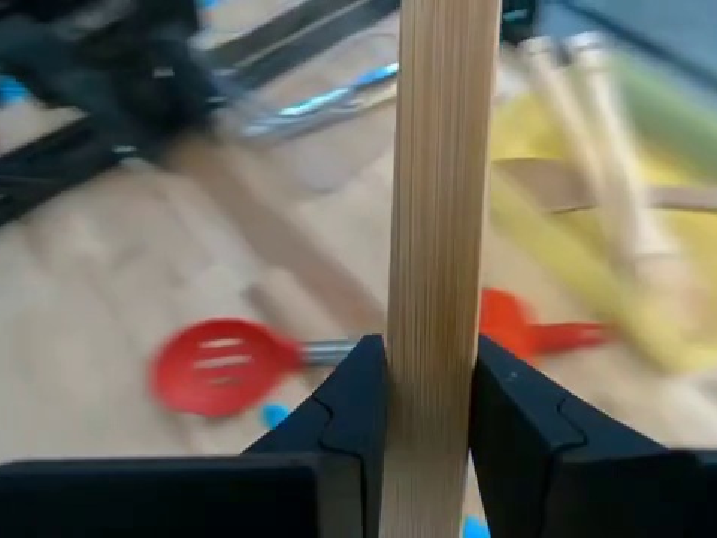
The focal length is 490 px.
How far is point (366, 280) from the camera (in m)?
0.423
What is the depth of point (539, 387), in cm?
7.7
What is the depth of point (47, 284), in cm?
44.6
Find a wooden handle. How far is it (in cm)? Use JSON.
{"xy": [450, 27], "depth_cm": 8.3}
